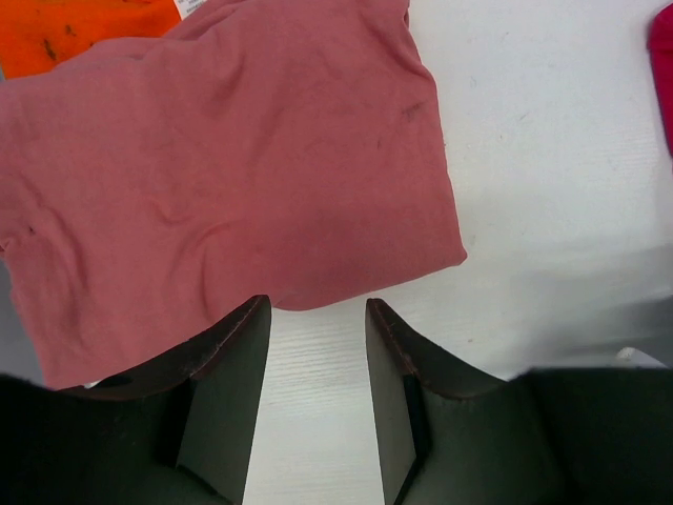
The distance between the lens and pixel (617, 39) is 28 cm.
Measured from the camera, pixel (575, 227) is 30 cm away.
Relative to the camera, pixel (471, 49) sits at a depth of 29 cm.
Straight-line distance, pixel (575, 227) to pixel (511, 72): 12 cm.
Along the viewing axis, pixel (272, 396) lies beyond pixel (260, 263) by 5 cm.
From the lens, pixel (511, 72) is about 29 cm away.
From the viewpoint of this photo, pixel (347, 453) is 32 cm away.
